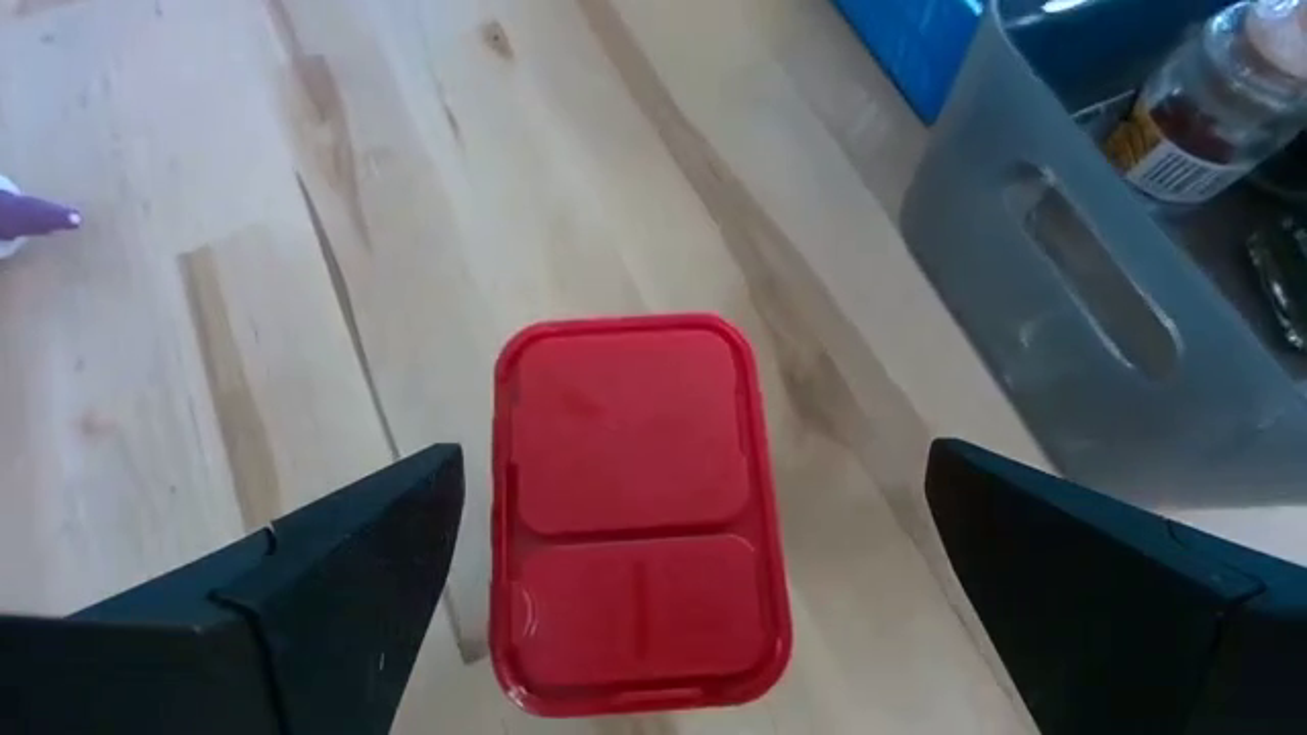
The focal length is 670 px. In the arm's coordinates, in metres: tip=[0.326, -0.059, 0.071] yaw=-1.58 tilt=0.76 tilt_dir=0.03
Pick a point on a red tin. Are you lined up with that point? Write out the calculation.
Red tin: at (638, 511)
Spot straight below the gripper: (714, 479)
Error right in the picture ≈ -0.012 m
Error up in the picture ≈ -0.006 m
Picture right, in the arm's axes = (cos(yaw), sin(yaw)) = (cos(-1.58), sin(-1.58)) = (-0.009, -1.000)
Picture up, in the arm's axes = (-sin(yaw), cos(yaw)) = (1.000, -0.009)
Move = error right * picture right + error up * picture up = -0.012 * (-0.009, -1.000) + (-0.006) * (1.000, -0.009) = (-0.006, 0.012) m
Goal = tip + move = (0.326, -0.059) + (-0.006, 0.012) = (0.320, -0.047) m
Distance to move = sqrt((-0.006)^2 + 0.012^2) = 0.013 m
Lined up (within 0.02 m)? 0.013 < 0.02, so yes
